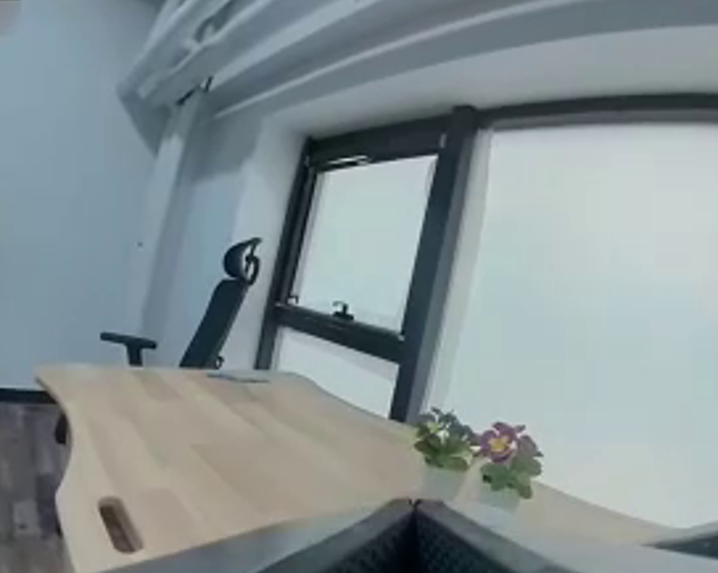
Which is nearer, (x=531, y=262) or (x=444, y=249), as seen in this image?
(x=531, y=262)

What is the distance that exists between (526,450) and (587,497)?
65.9 cm

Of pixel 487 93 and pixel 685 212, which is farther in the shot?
pixel 487 93

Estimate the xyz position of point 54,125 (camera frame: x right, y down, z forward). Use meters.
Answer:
(-1.808, -0.960, 2.022)

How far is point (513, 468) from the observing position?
50.2cm

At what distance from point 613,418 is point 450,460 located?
0.672m

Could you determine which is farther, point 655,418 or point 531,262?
point 531,262

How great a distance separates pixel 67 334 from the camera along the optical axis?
221.5 centimetres

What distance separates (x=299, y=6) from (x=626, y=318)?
1439 millimetres

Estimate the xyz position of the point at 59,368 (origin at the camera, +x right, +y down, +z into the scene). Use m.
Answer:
(-0.714, 0.182, 0.832)

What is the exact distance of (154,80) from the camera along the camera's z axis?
6.939 ft

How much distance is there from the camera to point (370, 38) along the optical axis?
1368mm

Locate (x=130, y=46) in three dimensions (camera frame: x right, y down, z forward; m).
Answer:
(-1.477, -1.534, 2.217)

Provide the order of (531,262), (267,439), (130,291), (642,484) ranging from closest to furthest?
(267,439) < (642,484) < (531,262) < (130,291)

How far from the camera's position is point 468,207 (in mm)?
1339

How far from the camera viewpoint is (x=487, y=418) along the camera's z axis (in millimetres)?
1183

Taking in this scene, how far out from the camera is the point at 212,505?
0.459 meters

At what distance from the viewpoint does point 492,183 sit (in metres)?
1.308

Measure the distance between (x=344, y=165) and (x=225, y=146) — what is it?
2.466ft

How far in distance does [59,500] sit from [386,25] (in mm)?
1562

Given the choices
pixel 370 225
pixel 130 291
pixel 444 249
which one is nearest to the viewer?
pixel 444 249

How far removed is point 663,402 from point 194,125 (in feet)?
8.435

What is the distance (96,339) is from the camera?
2.335 meters
